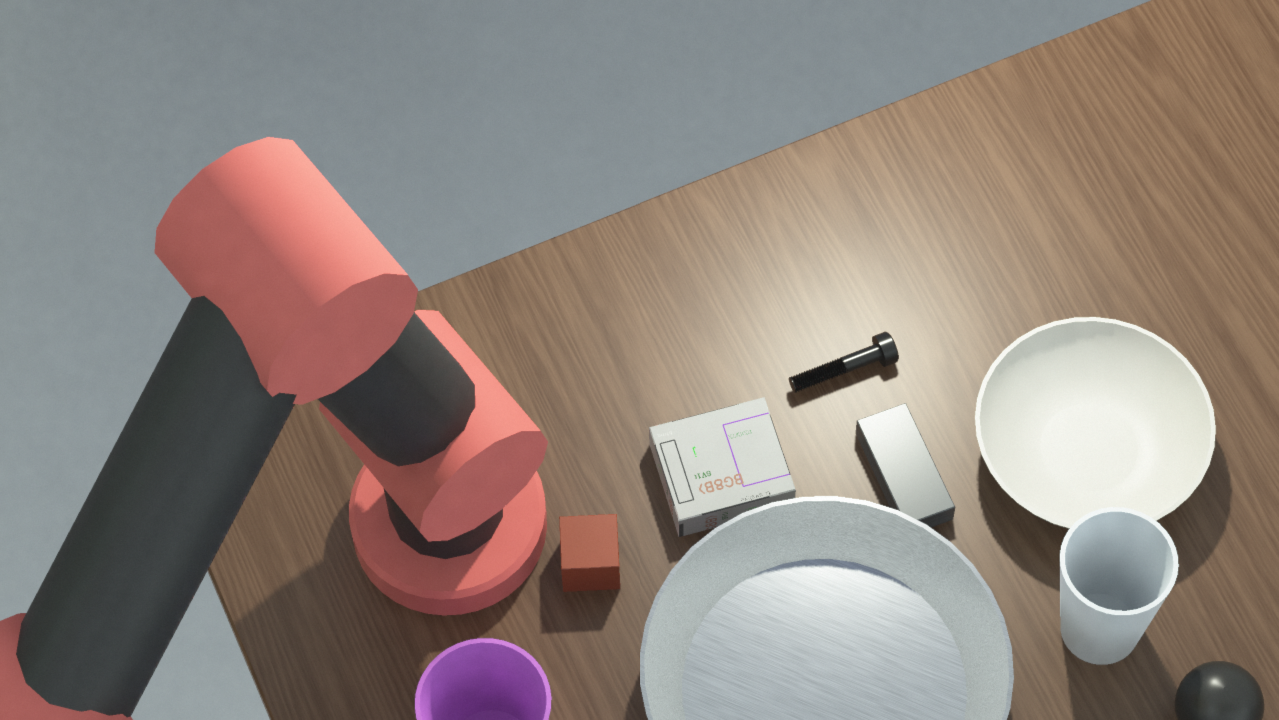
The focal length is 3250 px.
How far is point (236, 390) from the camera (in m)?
1.736
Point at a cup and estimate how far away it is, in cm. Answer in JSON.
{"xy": [1113, 578], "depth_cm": 213.1}
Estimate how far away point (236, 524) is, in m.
2.188
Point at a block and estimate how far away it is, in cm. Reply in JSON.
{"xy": [904, 466], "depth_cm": 217.6}
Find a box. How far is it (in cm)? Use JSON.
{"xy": [720, 465], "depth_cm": 217.2}
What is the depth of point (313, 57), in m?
3.446
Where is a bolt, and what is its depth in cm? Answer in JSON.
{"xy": [849, 362], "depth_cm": 221.7}
